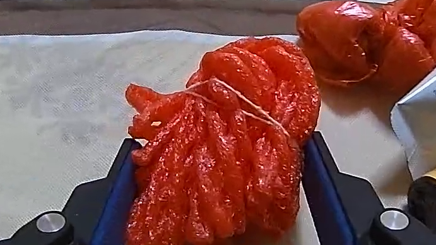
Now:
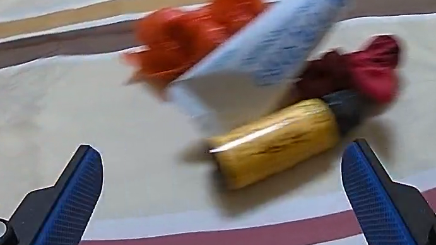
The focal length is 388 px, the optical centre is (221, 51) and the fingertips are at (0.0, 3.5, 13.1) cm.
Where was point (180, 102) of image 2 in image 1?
[396, 129]
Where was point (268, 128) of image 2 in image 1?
out of view
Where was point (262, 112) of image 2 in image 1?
out of view
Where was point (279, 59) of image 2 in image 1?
out of view
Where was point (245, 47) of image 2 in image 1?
out of view
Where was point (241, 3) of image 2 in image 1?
out of view
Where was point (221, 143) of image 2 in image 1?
out of view
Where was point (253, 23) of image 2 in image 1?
out of view
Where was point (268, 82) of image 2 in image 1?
out of view
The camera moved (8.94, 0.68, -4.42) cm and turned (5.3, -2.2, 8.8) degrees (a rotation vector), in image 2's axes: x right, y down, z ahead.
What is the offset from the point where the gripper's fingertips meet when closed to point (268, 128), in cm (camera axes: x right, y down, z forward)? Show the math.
In image 1: out of view, so can't triangulate
Depth by eye ~ 15.3 cm
Right of the camera = (x - centre x) * depth / focal length = (268 - 221) * 15.3 / 388 = 1.9 cm
Down from the camera = (y - centre y) * depth / focal length = (128 - 51) * 15.3 / 388 = 3.0 cm
From the fingertips = (right, down, depth) - fingertips = (1.9, 3.0, 15.3) - (0.0, 3.5, 13.1) = (1.9, -0.5, 2.2) cm
Between the fingers? no
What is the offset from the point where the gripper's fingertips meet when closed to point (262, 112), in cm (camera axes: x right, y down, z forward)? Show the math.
In image 1: out of view, so can't triangulate
Depth by eye ~ 16.8 cm
Right of the camera = (x - centre x) * depth / focal length = (262 - 221) * 16.8 / 388 = 1.8 cm
Down from the camera = (y - centre y) * depth / focal length = (112 - 51) * 16.8 / 388 = 2.6 cm
From the fingertips = (right, down, depth) - fingertips = (1.8, 2.6, 16.8) - (0.0, 3.5, 13.1) = (1.8, -0.9, 3.7) cm
Between the fingers? no
